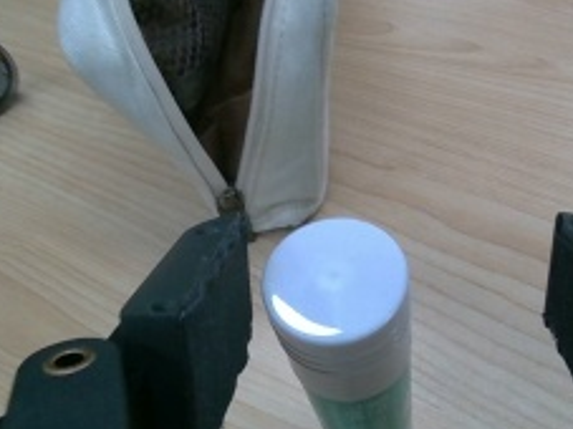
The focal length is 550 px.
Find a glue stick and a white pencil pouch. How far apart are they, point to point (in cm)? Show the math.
Glue stick: at (334, 276), depth ≈ 9.5 cm
White pencil pouch: at (198, 8), depth ≈ 19.8 cm
Gap in the image plane ≈ 10.1 cm
Depth gap = 19.8 − 9.5 = 10.3 cm
Straight-line distance = √(gap in the image plane² + depth gap²) = √(10.1² + 10.3²) = 14.4 cm
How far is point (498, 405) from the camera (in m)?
0.172
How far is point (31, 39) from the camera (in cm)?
33.5
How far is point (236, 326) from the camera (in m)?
0.088
